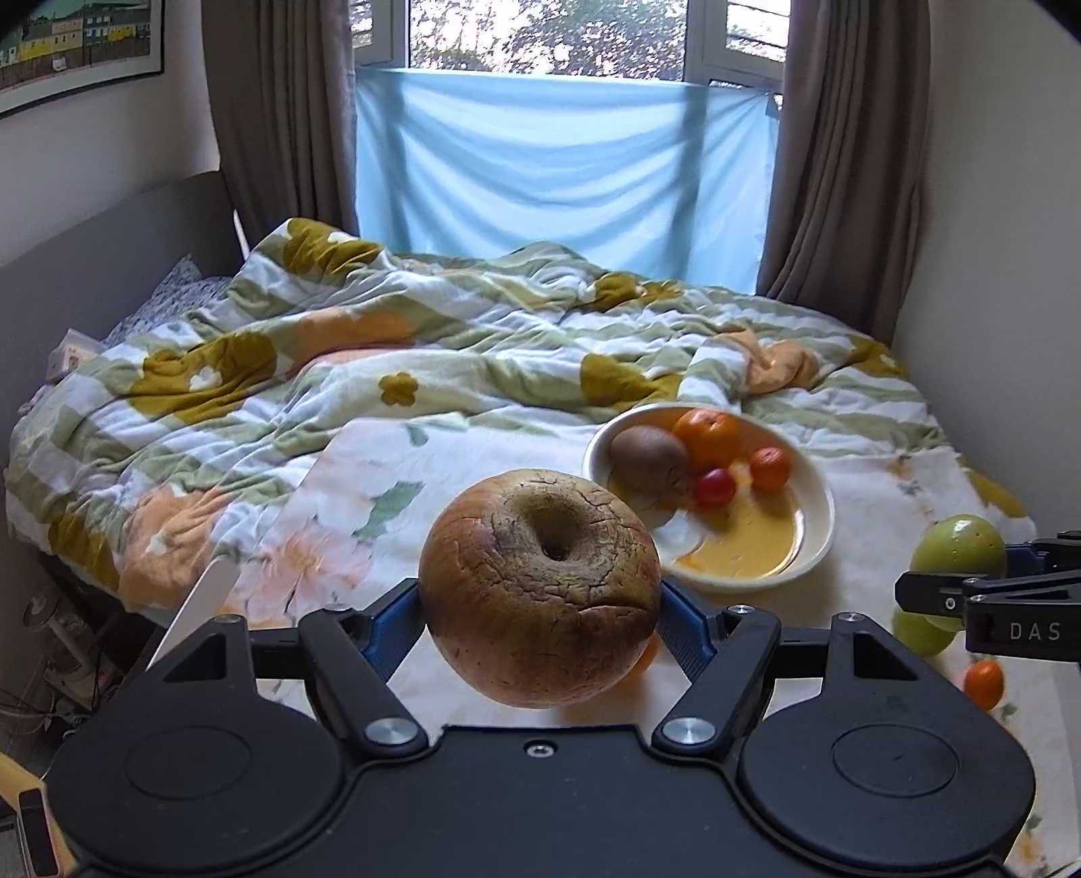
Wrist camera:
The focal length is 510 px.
If a second camera were placed far out along the first camera's view direction, facing back at it, which object would it see as closer, the small red fruit near <715, 489> or the cracked brown apple?
The small red fruit.

If a caption for this image read 'the small red fruit near <715, 489> is on the right, the cracked brown apple is on the left', would the caption contain an error?
No.

Which side of the image, right or left, is farther from the small red fruit near <715, 489>?
Left.

Would the small red fruit near <715, 489> need a longer hook than the cracked brown apple to pull it in to the camera?
Yes.

Is the cream yellow-centred bowl near <816, 519> most distant from the right or left edge of the photo?
Left.

If this photo were printed and then turned round through a full circle, which side would the cream yellow-centred bowl near <816, 519> be on, left or right?
Right.

